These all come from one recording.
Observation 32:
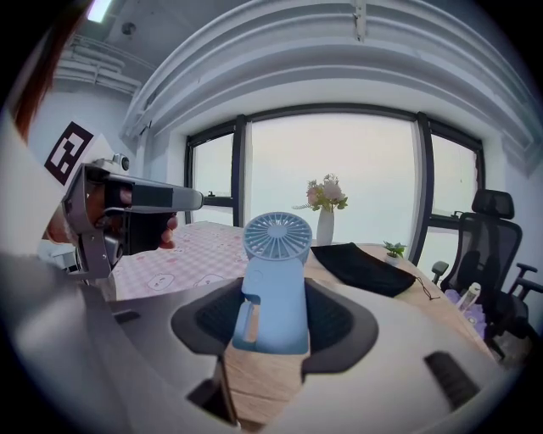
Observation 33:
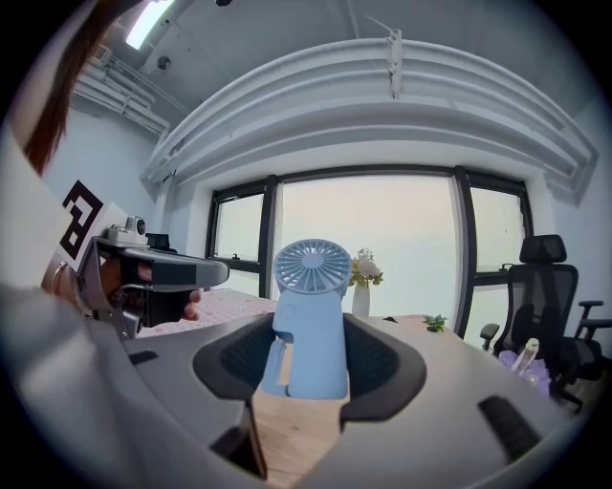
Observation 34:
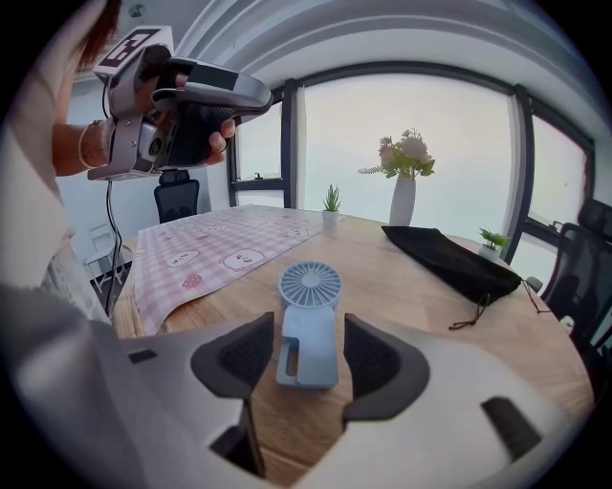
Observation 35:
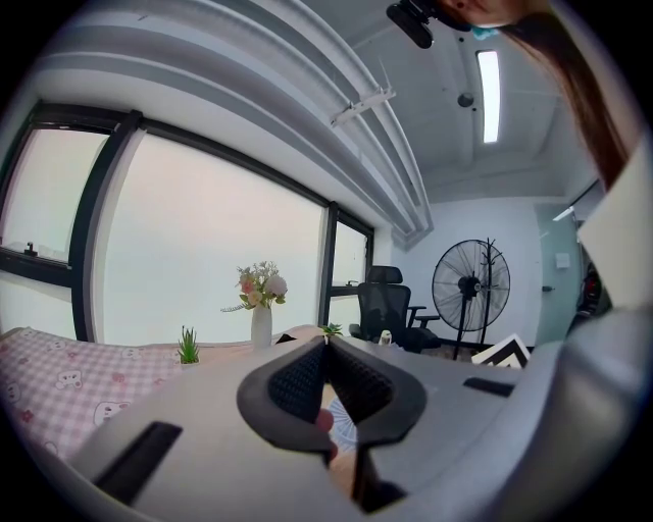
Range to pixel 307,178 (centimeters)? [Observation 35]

113.4cm, roughly.

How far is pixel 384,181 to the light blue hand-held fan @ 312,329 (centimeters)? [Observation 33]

Roughly 131.4cm in a straight line.

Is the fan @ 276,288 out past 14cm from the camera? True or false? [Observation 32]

False

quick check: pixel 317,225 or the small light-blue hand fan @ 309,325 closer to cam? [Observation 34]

The small light-blue hand fan @ 309,325.

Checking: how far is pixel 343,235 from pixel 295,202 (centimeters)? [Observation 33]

That's roughly 56.2cm.

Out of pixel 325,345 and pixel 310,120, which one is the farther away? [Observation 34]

Pixel 310,120 is farther.

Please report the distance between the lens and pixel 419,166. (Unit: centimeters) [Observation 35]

Pixel 419,166 sits about 255.9cm away.

